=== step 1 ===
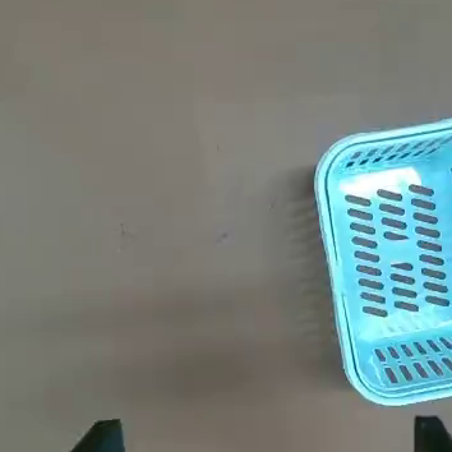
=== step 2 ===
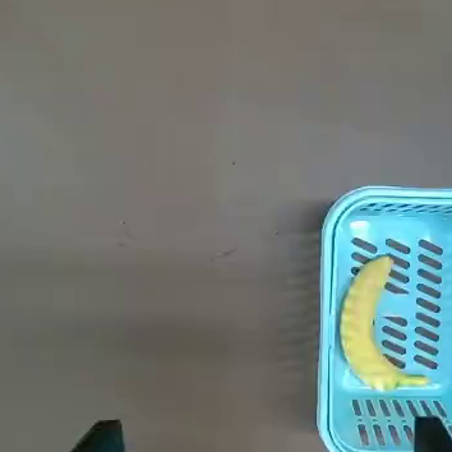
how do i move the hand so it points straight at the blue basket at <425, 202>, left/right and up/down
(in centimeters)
right 12.6cm; up 6.2cm
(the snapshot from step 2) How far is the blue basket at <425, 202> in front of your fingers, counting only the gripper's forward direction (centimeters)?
32.1cm
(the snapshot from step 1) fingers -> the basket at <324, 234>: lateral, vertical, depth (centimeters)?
right 3.1cm; up 3.0cm; forward 33.7cm
